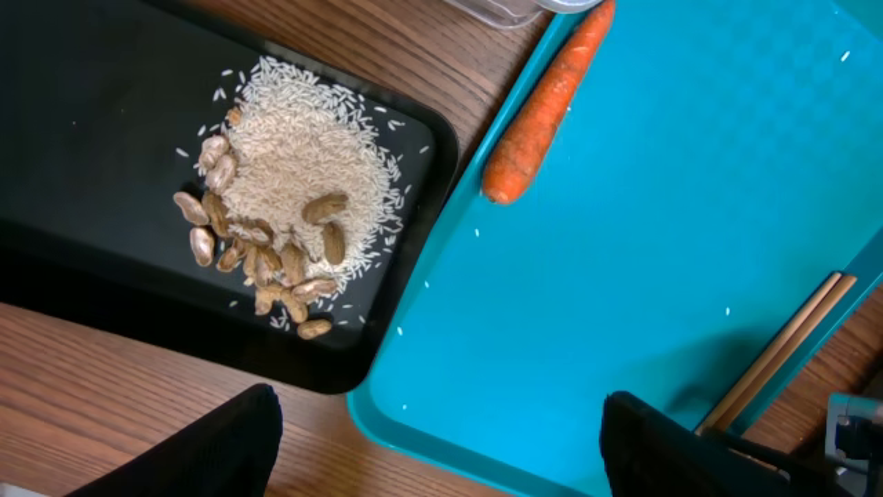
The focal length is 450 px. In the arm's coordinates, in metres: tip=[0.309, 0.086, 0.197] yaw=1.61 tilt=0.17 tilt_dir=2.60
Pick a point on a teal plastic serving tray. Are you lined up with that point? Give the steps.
Teal plastic serving tray: pixel (624, 283)
Where the gripper would land: (411, 206)
Offset right in the image: about 0.150 m
Offset up in the image: about -0.058 m
Image right, in the arm's axes = (cos(yaw), sin(yaw)) = (cos(1.61), sin(1.61)) = (-0.039, 0.999)
Image up, in the arm's axes = (-sin(yaw), cos(yaw)) = (-0.999, -0.039)
Move = offset right * image right + offset up * image up = 0.150 * (-0.039, 0.999) + (-0.058) * (-0.999, -0.039) = (0.052, 0.152) m
New position = tip + move = (0.309, 0.086) + (0.052, 0.152) = (0.361, 0.238) m
Distance to move = sqrt(0.052^2 + 0.152^2) = 0.161 m
Lined up (within 0.02 m)? 0.161 >= 0.02, so no
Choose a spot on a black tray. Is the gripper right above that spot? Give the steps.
Black tray: pixel (115, 66)
Where the gripper would land: (411, 206)
Offset right in the image: about -0.163 m
Offset up in the image: about 0.080 m
Image right, in the arm's axes = (cos(yaw), sin(yaw)) = (cos(1.61), sin(1.61)) = (-0.039, 0.999)
Image up, in the arm's axes = (-sin(yaw), cos(yaw)) = (-0.999, -0.039)
Move = offset right * image right + offset up * image up = -0.163 * (-0.039, 0.999) + 0.080 * (-0.999, -0.039) = (-0.074, -0.166) m
New position = tip + move = (0.309, 0.086) + (-0.074, -0.166) = (0.235, -0.080) m
Distance to move = sqrt((-0.074)^2 + (-0.166)^2) = 0.182 m
Lined up (within 0.02 m)? 0.182 >= 0.02, so no
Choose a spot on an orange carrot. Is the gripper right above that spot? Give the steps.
Orange carrot: pixel (522, 147)
Where the gripper would land: (411, 206)
Offset right in the image: about 0.064 m
Offset up in the image: about 0.039 m
Image right, in the arm's axes = (cos(yaw), sin(yaw)) = (cos(1.61), sin(1.61)) = (-0.039, 0.999)
Image up, in the arm's axes = (-sin(yaw), cos(yaw)) = (-0.999, -0.039)
Move = offset right * image right + offset up * image up = 0.064 * (-0.039, 0.999) + 0.039 * (-0.999, -0.039) = (-0.041, 0.062) m
New position = tip + move = (0.309, 0.086) + (-0.041, 0.062) = (0.268, 0.148) m
Distance to move = sqrt((-0.041)^2 + 0.062^2) = 0.074 m
Lined up (within 0.02 m)? 0.074 >= 0.02, so no
